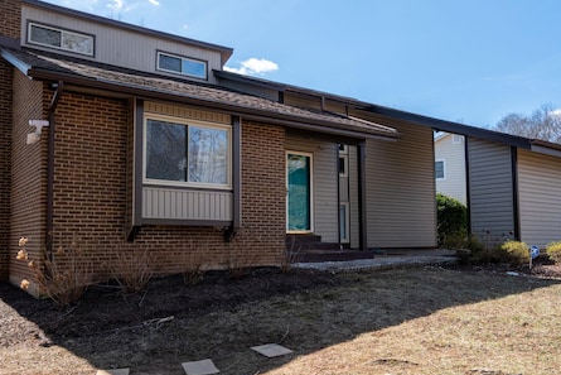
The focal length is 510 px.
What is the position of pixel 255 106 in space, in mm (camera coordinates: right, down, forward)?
(-467, -1489, 9354)

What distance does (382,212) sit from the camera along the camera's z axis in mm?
14399

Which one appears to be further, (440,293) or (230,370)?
(440,293)

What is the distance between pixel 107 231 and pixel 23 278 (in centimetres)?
193

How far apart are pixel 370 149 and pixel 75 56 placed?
26.1 ft

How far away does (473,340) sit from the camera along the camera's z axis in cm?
541

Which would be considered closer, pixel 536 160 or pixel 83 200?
pixel 83 200

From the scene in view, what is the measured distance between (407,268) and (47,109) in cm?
721

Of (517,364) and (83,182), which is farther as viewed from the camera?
(83,182)

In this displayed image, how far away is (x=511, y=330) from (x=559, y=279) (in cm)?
483

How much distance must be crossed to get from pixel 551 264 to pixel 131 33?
11.1m

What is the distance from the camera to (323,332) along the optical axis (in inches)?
232

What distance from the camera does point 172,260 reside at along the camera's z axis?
8.38m

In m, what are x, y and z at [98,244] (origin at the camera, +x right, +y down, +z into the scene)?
(-2.77, 0.86, 7.73)

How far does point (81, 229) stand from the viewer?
299 inches

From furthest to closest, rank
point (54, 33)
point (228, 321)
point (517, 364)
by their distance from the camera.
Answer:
point (54, 33) > point (228, 321) > point (517, 364)

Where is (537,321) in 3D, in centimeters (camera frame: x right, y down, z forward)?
(303, 157, 623)

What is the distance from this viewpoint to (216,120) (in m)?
8.92

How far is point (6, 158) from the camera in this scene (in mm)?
9705

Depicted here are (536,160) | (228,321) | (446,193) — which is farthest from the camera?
(446,193)

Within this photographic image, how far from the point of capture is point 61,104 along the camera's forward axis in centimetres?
755

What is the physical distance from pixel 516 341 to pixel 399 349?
1.26 m

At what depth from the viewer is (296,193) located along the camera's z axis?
12.2m
